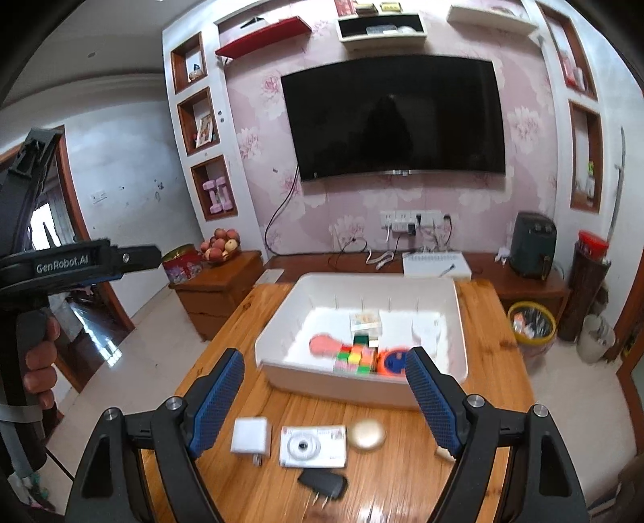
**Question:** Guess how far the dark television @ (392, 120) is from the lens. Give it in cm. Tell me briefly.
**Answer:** About 97.4 centimeters.

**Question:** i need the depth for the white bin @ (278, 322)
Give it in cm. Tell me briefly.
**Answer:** It's roughly 44.5 centimeters from the lens.

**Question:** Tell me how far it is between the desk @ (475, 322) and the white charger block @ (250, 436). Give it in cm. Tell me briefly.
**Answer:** I get 46.3 centimeters.

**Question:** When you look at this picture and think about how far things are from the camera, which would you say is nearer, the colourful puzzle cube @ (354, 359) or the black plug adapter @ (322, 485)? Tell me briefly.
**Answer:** the black plug adapter

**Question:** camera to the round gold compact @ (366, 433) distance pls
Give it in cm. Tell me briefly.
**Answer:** It's about 29.0 centimeters away.

